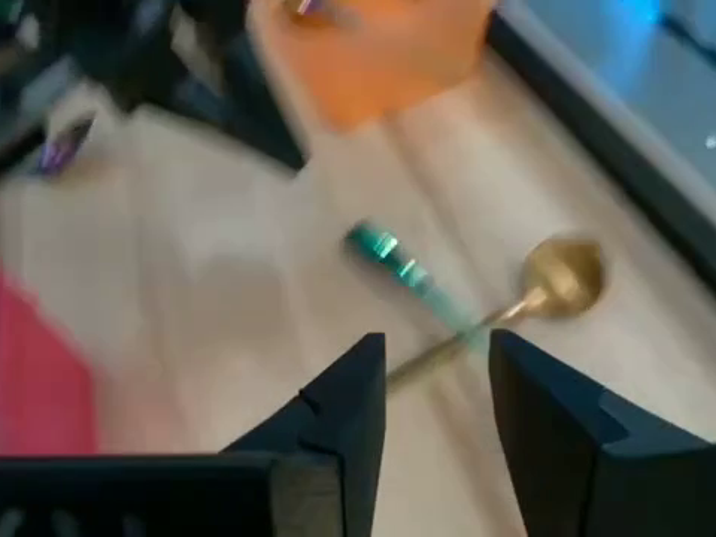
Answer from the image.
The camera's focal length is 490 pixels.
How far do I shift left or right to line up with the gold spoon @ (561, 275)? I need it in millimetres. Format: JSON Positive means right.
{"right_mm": 67}
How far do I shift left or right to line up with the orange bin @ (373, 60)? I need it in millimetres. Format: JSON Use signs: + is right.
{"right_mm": -22}
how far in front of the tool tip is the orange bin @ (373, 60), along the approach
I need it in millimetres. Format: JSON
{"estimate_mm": 198}
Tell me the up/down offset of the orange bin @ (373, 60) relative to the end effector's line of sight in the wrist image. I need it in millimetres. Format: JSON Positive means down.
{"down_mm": -70}
